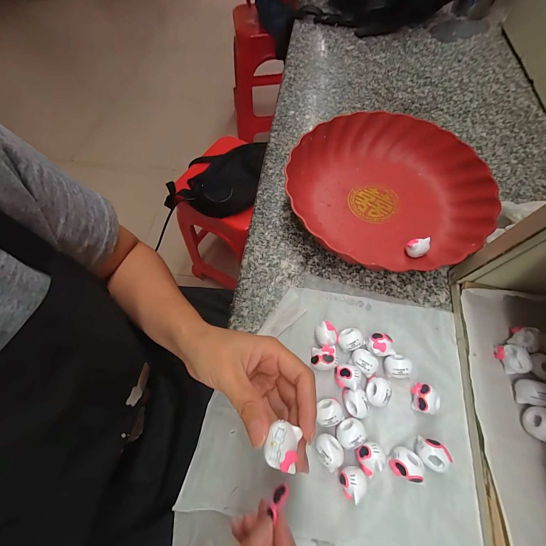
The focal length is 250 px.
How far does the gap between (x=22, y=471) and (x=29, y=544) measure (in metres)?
0.046

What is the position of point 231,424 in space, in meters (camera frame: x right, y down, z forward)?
(-0.039, 0.141, 0.237)

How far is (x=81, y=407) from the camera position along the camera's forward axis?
19.7 centimetres

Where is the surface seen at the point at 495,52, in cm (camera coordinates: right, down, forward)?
(44.2, -43.6, 50.4)

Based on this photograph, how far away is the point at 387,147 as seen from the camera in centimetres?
38.0

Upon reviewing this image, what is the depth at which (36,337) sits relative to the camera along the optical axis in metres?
0.170

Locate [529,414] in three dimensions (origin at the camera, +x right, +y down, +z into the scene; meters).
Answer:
(0.218, 0.121, 0.217)

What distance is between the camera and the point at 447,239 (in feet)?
1.022

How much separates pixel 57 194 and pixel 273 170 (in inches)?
10.39

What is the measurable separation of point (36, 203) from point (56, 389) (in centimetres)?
13.4

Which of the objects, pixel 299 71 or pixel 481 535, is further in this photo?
pixel 299 71

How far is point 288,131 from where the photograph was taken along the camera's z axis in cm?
42.3

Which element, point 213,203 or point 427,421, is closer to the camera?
point 427,421

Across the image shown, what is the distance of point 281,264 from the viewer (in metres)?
0.314

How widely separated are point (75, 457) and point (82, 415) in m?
0.029

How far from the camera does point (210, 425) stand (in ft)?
0.773

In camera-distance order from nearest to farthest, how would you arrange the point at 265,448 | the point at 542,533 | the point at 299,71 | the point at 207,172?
the point at 265,448 → the point at 542,533 → the point at 299,71 → the point at 207,172

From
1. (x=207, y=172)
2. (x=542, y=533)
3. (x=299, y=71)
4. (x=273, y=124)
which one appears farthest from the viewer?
(x=207, y=172)

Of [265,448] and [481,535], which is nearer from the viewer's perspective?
[265,448]

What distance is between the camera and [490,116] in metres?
0.424

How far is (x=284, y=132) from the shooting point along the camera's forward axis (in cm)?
42.2

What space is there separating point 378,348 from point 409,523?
13.3cm

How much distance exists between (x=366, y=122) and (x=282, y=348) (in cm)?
34.9
